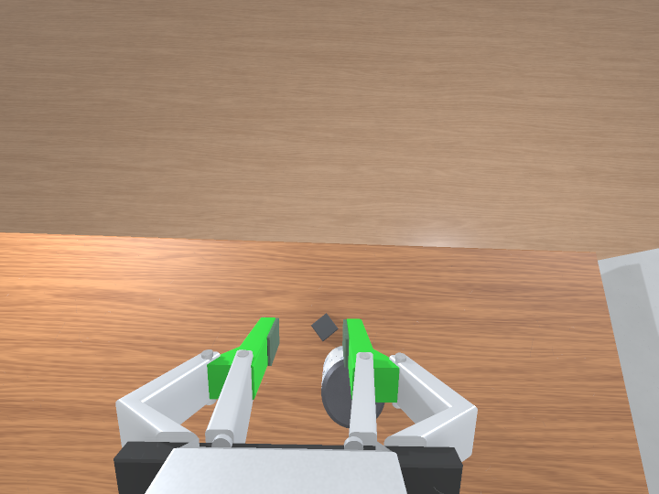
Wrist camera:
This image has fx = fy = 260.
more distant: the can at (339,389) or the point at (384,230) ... the point at (384,230)
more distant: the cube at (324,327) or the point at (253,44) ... the point at (253,44)
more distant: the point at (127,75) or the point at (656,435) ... the point at (127,75)
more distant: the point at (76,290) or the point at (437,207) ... the point at (437,207)
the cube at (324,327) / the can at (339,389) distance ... 11 centimetres
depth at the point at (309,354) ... 39 centimetres
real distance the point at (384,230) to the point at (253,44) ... 141 centimetres
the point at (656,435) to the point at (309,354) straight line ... 58 centimetres
